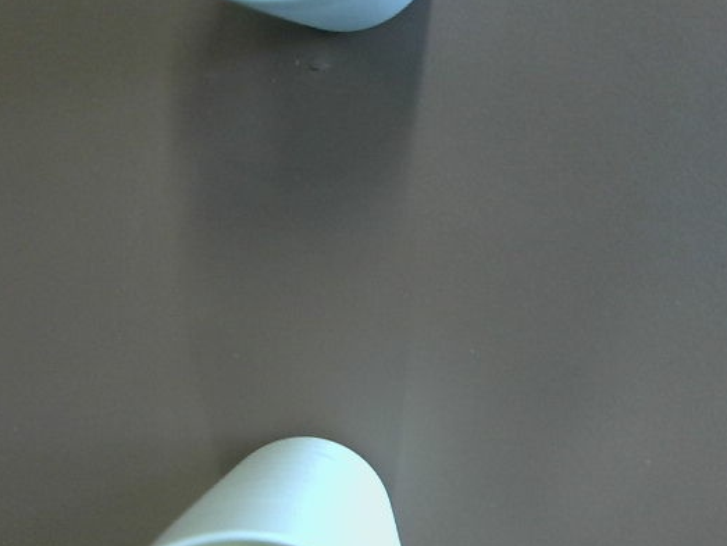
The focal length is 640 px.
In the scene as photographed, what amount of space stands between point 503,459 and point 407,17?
0.14 metres

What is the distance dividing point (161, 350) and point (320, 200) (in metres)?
0.07

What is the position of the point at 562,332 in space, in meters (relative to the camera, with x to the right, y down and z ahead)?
(0.063, 0.019, 0.202)

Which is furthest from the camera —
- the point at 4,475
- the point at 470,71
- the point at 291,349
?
the point at 4,475

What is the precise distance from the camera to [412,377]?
211 millimetres

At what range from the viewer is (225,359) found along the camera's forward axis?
21.9cm

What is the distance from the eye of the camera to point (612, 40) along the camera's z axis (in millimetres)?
186

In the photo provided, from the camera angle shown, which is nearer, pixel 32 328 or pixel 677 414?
pixel 677 414

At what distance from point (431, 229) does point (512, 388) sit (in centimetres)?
5.8

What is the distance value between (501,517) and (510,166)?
116mm

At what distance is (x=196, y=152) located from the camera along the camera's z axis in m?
0.21

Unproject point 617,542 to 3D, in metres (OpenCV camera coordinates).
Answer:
(0.084, 0.089, 0.209)

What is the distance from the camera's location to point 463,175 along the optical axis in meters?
0.20

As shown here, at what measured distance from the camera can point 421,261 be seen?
204 millimetres

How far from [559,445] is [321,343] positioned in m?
0.08

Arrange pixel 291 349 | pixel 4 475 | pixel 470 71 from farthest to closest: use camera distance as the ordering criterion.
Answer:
pixel 4 475 → pixel 291 349 → pixel 470 71

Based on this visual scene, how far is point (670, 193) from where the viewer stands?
0.625ft

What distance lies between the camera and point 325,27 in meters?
0.18

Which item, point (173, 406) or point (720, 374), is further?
point (173, 406)

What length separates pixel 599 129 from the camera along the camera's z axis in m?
0.19

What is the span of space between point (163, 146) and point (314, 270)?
0.207 ft

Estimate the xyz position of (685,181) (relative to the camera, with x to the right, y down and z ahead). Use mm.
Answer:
(97, -28, 189)

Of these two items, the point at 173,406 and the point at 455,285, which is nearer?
the point at 455,285
